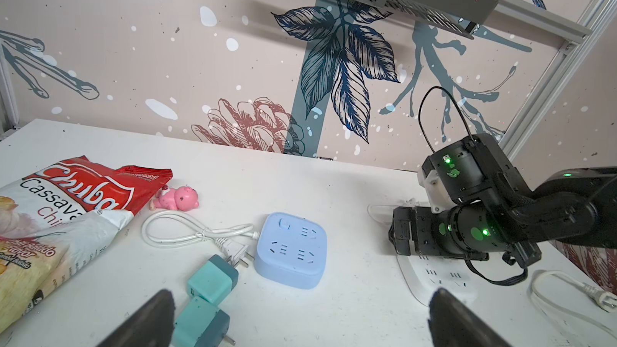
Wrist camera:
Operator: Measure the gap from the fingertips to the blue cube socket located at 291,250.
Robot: Close to 0.273 m.
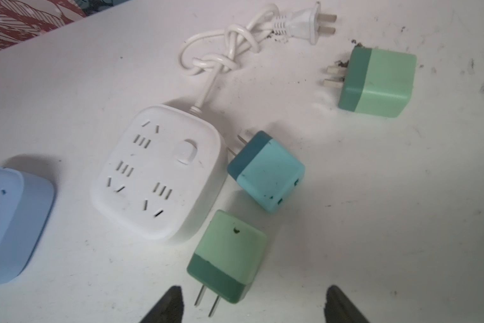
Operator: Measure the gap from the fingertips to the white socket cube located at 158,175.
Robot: Close to 0.112 m.
